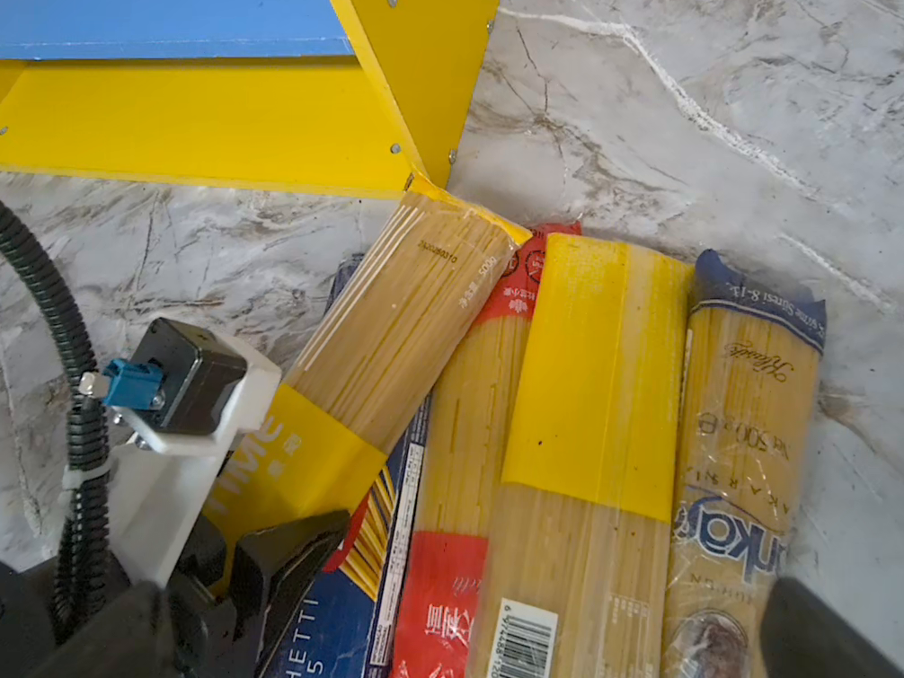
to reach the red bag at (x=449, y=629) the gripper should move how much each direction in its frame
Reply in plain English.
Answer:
To get to the red bag at (x=449, y=629): 0.6 centimetres left, 17.7 centimetres down and 11.5 centimetres forward.
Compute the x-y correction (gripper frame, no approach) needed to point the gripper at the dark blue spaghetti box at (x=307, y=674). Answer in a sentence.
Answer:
The in-plane displacement from the gripper axis to the dark blue spaghetti box at (x=307, y=674) amounts to 7.2 centimetres left and 20.0 centimetres down.
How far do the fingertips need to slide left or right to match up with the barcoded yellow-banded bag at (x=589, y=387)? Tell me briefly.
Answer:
Maybe 6.4 centimetres right.
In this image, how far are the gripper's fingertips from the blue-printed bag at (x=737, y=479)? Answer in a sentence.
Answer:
I'd put it at 22.3 centimetres.
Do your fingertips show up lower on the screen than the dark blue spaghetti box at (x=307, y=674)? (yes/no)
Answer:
No.
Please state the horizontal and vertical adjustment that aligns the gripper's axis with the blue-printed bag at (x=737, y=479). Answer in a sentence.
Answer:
The alignment correction needed for the blue-printed bag at (x=737, y=479) in the gripper's frame is 12.5 centimetres right and 11.8 centimetres down.
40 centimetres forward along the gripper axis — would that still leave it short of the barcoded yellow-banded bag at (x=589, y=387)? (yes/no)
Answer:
no
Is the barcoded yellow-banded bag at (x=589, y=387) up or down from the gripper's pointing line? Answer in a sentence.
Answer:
In the tool frame, pointing straight at the barcoded yellow-banded bag at (x=589, y=387) requires the gripper to move down.
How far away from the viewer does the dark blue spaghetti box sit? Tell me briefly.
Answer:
28.3 centimetres, roughly.
